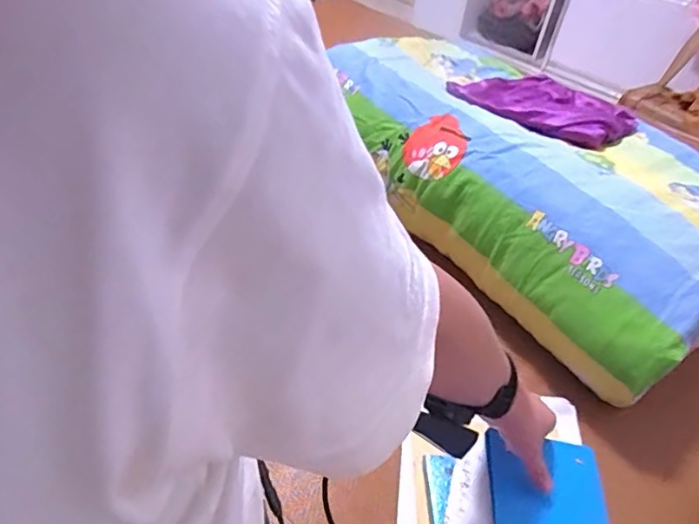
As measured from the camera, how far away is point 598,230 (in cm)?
70.6

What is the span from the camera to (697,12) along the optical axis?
1.934 metres

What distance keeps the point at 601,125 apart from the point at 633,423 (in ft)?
1.596

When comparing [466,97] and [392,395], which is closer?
[392,395]

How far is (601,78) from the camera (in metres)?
2.496

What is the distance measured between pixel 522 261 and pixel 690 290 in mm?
205

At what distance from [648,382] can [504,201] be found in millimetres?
299

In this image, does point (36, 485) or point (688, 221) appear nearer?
point (36, 485)

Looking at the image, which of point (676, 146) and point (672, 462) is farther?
point (676, 146)

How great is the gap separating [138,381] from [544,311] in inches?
26.08

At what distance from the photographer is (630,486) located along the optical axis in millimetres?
628

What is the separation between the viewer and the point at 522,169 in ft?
2.540

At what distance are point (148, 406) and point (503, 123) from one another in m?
0.846

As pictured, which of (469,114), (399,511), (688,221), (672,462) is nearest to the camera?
(399,511)

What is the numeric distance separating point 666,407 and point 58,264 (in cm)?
81.4

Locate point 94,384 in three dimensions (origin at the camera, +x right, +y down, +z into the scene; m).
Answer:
(-0.059, 0.029, 0.123)

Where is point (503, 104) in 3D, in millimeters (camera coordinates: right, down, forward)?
(263, -270, 901)

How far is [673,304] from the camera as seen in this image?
651 mm

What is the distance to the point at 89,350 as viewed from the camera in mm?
117

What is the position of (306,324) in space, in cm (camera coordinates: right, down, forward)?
(-1.5, 2.2, 18.0)

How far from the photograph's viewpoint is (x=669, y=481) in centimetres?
63.3

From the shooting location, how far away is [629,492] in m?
0.622

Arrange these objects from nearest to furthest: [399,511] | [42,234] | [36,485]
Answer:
1. [42,234]
2. [36,485]
3. [399,511]
